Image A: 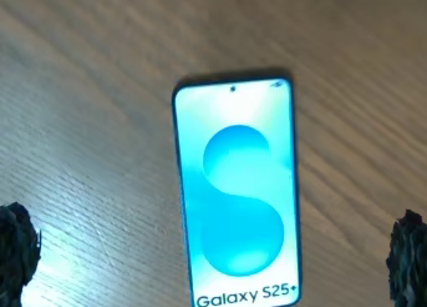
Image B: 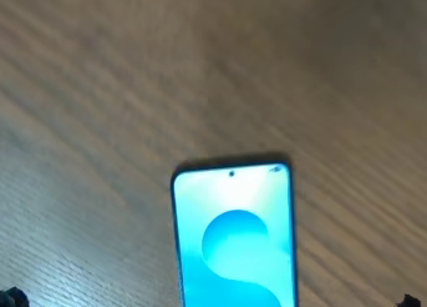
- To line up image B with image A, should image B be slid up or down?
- Up.
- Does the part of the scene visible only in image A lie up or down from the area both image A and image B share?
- Down.
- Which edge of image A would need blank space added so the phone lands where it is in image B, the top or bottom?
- Top.
